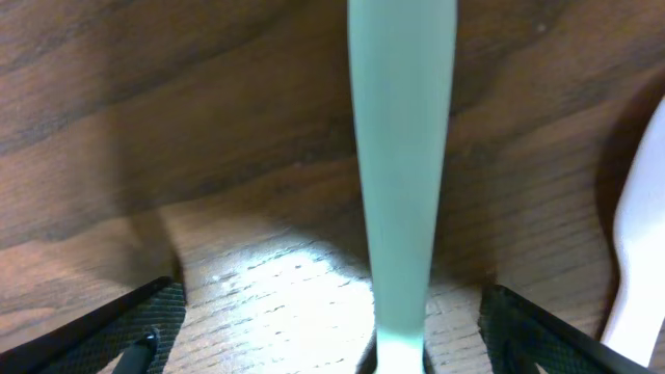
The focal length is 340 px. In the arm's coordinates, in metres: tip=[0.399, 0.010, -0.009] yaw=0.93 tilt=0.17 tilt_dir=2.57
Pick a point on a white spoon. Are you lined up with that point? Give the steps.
White spoon: pixel (638, 311)
Going straight down, the gripper lands at: (328, 300)
Gap right in the picture ~ 0.087 m
Gap up in the picture ~ 0.001 m
Picture right, in the arm's axes = (cos(yaw), sin(yaw)) = (cos(0.93), sin(0.93)) = (0.598, 0.802)
Picture up, in the arm's axes = (-sin(yaw), cos(yaw)) = (-0.802, 0.598)
Move = gap right * picture right + gap up * picture up = 0.087 * (0.598, 0.802) + 0.001 * (-0.802, 0.598) = (0.051, 0.070) m
New position = tip + move = (0.399, 0.010) + (0.051, 0.070) = (0.450, 0.080) m
Length of the move = sqrt(0.051**2 + 0.070**2) = 0.087 m
Lined up (within 0.02 m)? 0.087 >= 0.02, so no
